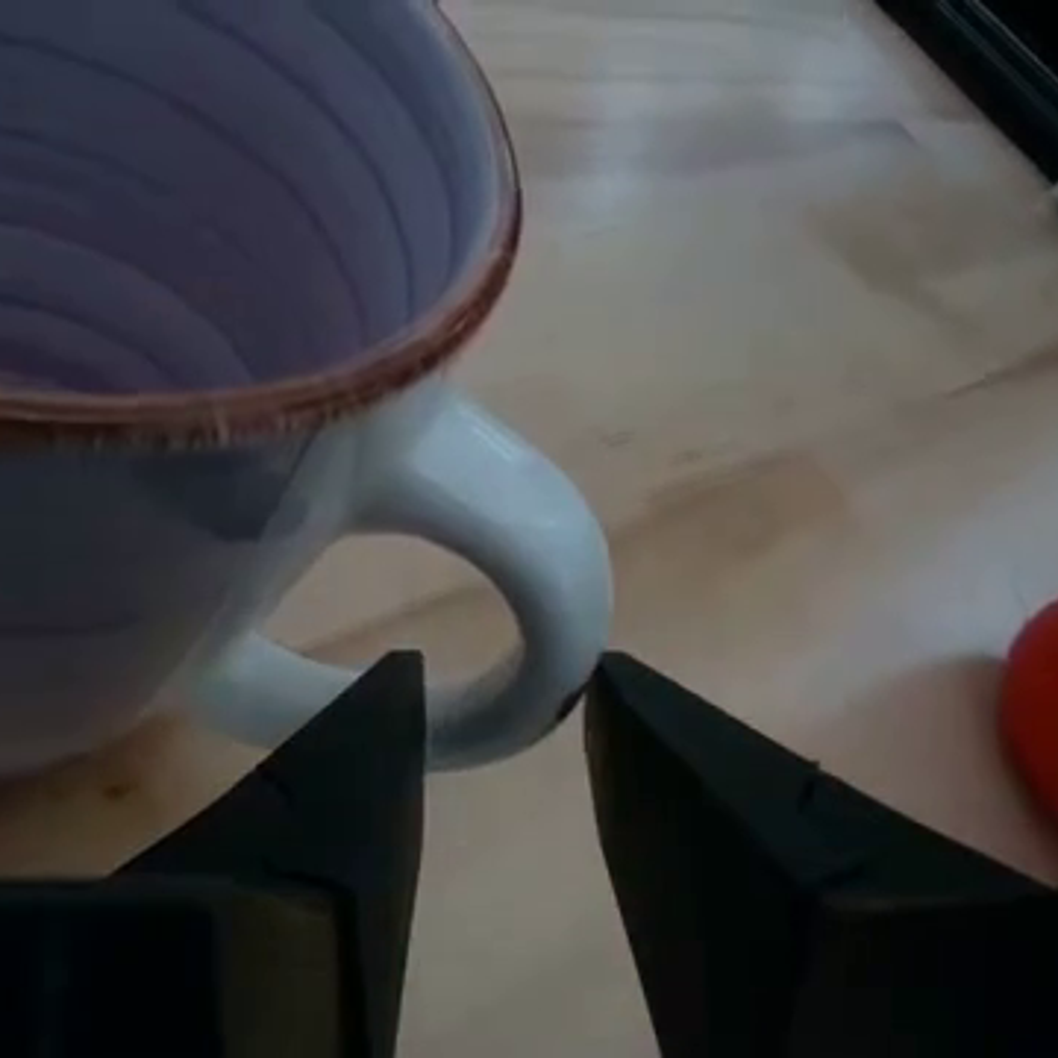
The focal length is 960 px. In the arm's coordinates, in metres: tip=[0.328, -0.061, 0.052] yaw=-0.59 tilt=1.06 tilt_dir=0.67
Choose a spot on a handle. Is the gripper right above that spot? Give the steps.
Handle: pixel (474, 495)
Going straight down, the gripper lands at: (514, 703)
Gap right in the picture ~ -0.018 m
Gap up in the picture ~ 0.007 m
Picture right, in the arm's axes = (cos(yaw), sin(yaw)) = (cos(-0.59), sin(-0.59)) = (0.831, -0.556)
Picture up, in the arm's axes = (-sin(yaw), cos(yaw)) = (0.556, 0.831)
Move = gap right * picture right + gap up * picture up = -0.018 * (0.831, -0.556) + 0.007 * (0.556, 0.831) = (-0.011, 0.016) m
Goal = tip + move = (0.328, -0.061) + (-0.011, 0.016) = (0.317, -0.045) m
Distance to move = sqrt((-0.011)**2 + 0.016**2) = 0.019 m
Lined up (within 0.02 m)? 0.019 < 0.02, so yes
